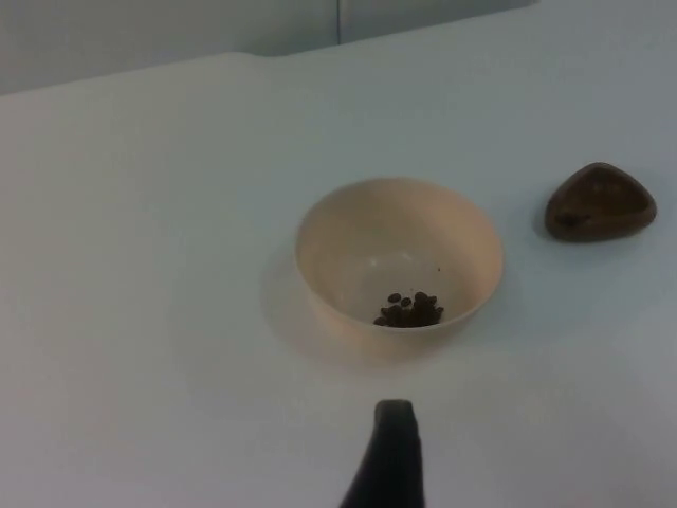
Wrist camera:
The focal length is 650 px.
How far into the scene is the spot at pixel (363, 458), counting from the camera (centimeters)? 41.5 centimeters
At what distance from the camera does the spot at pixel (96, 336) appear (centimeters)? 47.6 centimeters
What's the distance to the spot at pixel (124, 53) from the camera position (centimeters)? 69.7 centimeters
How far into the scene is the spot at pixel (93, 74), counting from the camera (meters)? 0.701 meters
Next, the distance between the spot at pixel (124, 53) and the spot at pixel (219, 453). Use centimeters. 47.1 centimeters
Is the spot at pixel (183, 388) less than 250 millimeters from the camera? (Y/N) N
